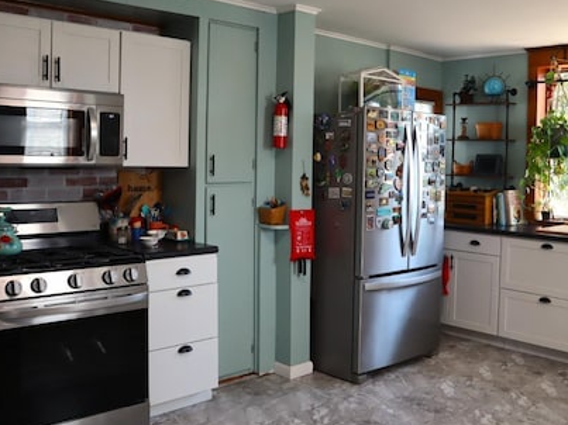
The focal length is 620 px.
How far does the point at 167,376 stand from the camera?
3399mm

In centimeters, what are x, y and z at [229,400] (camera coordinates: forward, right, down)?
(367, -31, 108)

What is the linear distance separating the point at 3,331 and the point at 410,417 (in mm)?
2063

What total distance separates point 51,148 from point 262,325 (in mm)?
1683

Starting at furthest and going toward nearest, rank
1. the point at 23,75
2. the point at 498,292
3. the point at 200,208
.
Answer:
the point at 498,292 > the point at 200,208 > the point at 23,75

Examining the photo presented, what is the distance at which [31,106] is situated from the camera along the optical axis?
3.08m

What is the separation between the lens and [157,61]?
3574 mm

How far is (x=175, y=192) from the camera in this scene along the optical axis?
12.8 ft

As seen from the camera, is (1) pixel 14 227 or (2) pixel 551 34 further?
(2) pixel 551 34

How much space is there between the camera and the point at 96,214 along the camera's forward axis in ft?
12.1

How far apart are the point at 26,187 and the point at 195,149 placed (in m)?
0.92

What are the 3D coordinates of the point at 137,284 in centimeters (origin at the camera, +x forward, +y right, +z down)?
(314, -71, 35)

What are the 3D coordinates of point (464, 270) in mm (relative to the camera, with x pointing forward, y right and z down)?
(4752, 1404, 456)

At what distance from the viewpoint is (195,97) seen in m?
3.68

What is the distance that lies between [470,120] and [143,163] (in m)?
3.16

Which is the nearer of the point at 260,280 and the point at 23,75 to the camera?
the point at 23,75

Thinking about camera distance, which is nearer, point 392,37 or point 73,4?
point 73,4

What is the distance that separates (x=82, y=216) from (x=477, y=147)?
340 centimetres

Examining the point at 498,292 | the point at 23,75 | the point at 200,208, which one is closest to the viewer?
the point at 23,75

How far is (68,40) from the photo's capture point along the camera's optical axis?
3.25 m

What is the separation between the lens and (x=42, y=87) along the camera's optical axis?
123 inches

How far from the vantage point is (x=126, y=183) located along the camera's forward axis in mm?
3856

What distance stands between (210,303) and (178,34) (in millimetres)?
1634
